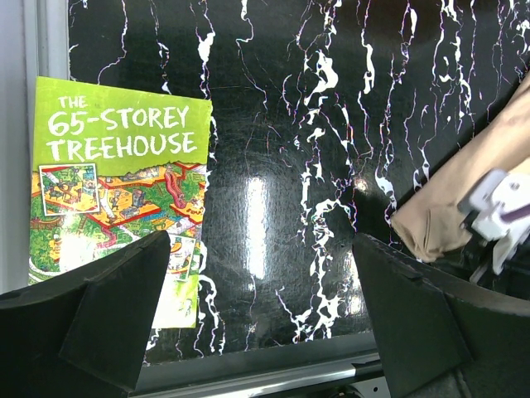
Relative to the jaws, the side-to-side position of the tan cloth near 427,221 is 18.3 centimetres right.
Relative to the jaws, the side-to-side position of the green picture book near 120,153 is 11.5 centimetres left.
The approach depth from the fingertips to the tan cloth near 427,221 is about 13.7 centimetres.
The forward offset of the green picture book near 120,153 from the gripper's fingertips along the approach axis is 11.2 centimetres.
